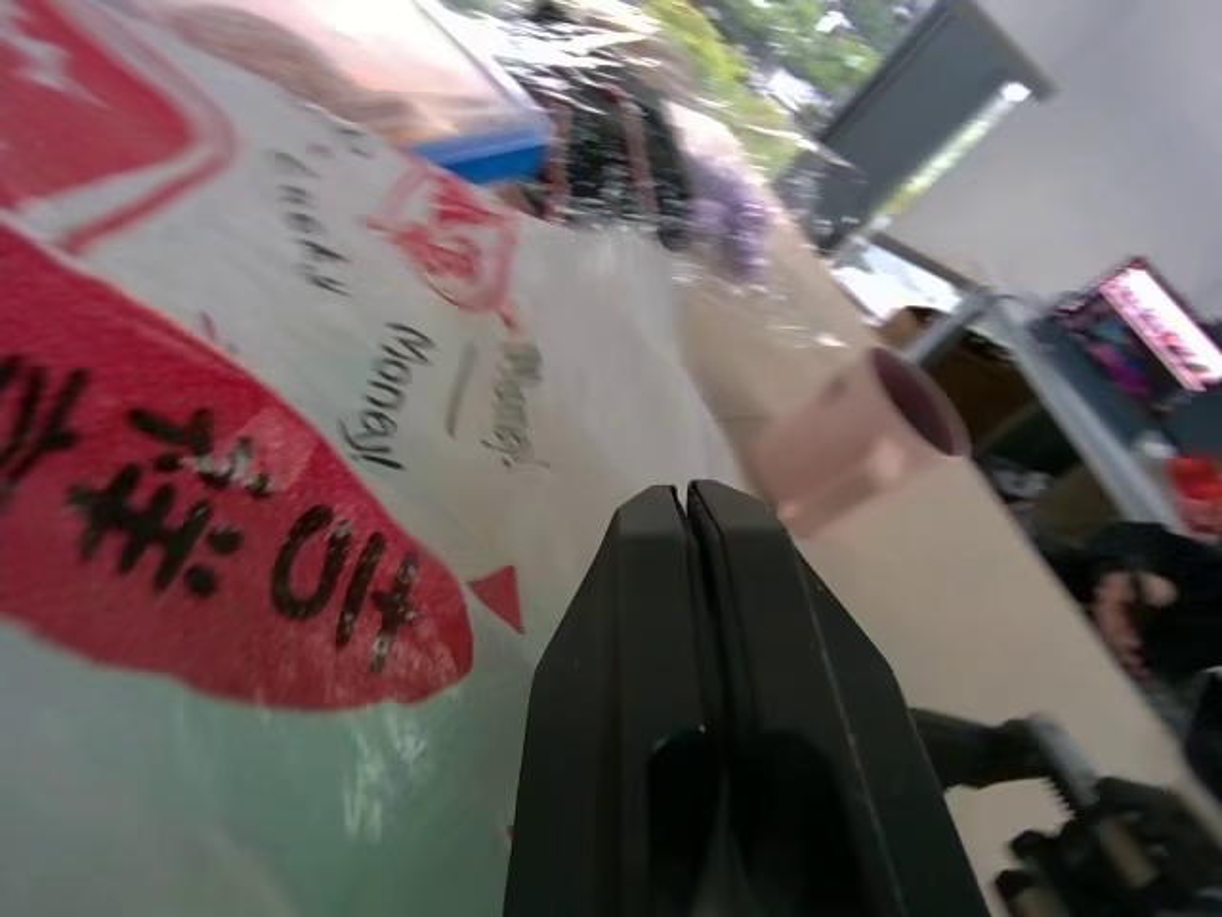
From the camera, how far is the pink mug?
~369mm
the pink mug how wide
~63mm
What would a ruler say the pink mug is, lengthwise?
~114mm
